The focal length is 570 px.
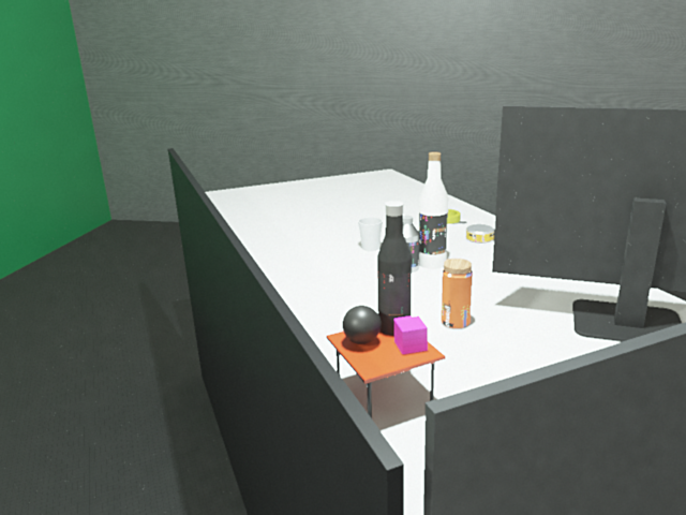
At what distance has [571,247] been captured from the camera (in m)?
1.167

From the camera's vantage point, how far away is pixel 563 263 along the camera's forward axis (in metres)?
1.185

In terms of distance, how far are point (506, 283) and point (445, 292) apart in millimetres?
295

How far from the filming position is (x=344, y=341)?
979 mm

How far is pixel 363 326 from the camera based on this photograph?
3.054 ft

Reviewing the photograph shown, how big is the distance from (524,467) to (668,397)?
23.4 cm

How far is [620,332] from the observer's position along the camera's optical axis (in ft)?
3.744

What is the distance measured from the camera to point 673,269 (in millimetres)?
1114

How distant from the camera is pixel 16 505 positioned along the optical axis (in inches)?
75.89

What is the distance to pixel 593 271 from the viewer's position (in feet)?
3.839

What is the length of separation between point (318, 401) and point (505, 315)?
61.8cm

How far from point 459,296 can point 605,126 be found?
0.435 metres

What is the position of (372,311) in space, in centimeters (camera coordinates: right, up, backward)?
(4.9, -9.0, -94.8)

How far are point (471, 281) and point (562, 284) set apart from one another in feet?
1.157

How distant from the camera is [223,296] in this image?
1476 mm

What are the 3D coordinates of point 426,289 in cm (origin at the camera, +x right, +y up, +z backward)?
(20.5, -7.8, -139.2)

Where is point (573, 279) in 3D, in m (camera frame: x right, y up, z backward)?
(0.493, -0.047, -1.190)
